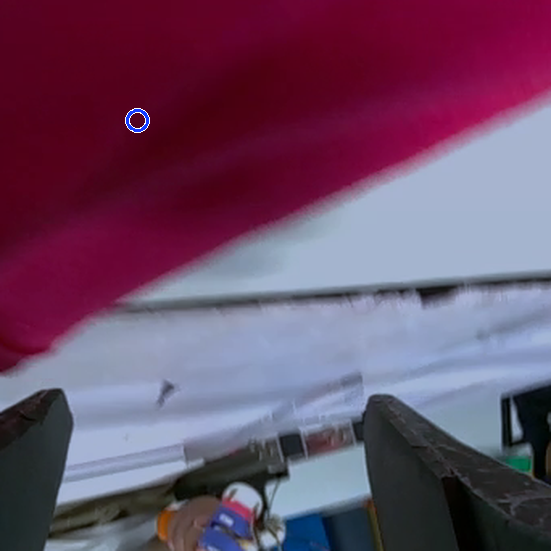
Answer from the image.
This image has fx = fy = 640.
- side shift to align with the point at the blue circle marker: Left 0.8cm.
